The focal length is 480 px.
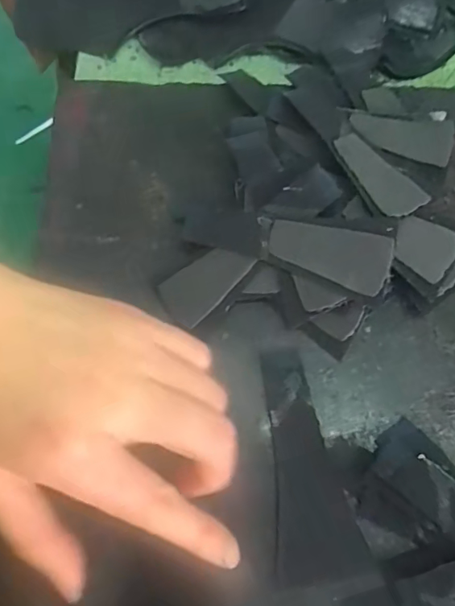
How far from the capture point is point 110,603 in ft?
0.677

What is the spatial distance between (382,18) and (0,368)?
301 millimetres

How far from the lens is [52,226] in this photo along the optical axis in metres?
0.253

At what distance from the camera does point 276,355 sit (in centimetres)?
23.7

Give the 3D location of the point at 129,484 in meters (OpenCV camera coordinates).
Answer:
(-0.035, 0.065, 0.173)

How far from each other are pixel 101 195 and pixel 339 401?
0.540 feet

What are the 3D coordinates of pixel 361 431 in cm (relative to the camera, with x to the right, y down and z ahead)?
(6.2, 6.0, 22.5)

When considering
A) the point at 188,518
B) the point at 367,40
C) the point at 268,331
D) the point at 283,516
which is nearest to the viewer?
the point at 188,518

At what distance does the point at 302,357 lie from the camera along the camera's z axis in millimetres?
236

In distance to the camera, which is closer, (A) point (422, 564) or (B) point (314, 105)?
(A) point (422, 564)

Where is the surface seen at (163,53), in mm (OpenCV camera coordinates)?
(-42, -164, 312)

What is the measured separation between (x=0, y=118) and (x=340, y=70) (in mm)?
1180

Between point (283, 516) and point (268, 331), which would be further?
point (268, 331)

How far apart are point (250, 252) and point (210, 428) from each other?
0.296ft

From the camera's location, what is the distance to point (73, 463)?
16.3 cm

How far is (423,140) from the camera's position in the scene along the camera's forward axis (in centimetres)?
25.6

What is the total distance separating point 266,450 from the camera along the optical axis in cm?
22.3

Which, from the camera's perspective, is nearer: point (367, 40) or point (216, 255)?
point (216, 255)

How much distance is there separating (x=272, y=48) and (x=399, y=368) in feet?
0.711

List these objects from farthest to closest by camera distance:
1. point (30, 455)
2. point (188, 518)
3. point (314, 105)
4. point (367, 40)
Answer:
1. point (367, 40)
2. point (314, 105)
3. point (188, 518)
4. point (30, 455)

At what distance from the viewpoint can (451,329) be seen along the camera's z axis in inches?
9.53

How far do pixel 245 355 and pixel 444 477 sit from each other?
103 millimetres

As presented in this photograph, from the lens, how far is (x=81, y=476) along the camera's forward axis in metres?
0.165
